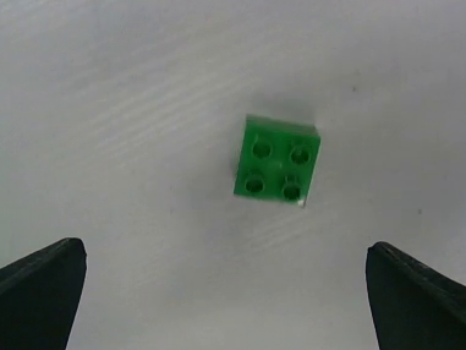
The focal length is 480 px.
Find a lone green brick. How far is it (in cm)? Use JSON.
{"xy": [277, 160], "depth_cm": 19.9}
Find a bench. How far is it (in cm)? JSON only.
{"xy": [73, 43], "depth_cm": 20.2}
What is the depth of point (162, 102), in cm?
21.0
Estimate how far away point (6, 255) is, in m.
0.241
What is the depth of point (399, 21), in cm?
19.6
